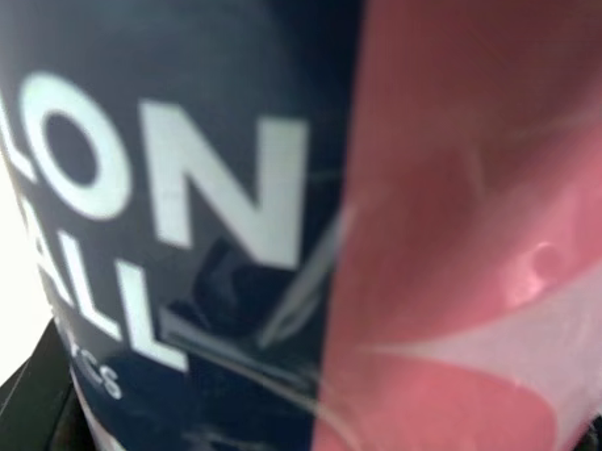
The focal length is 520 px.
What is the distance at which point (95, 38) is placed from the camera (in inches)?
1.44

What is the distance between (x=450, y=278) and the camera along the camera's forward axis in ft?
0.142

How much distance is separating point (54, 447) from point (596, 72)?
6.4cm

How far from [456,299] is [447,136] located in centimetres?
1.5

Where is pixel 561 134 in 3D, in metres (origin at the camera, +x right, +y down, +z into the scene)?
(0.019, -0.007, 0.040)

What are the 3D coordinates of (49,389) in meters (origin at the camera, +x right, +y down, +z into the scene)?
(-0.032, 0.021, 0.062)

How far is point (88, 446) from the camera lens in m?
0.064

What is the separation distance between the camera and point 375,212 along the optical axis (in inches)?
1.56

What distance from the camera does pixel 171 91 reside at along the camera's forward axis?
37mm

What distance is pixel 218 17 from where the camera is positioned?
0.033 metres

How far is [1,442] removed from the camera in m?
0.056

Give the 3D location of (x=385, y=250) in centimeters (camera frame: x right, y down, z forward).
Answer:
(0.7, 0.2, 4.1)

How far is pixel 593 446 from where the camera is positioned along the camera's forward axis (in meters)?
0.062

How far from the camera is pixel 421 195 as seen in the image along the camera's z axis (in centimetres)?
3.9
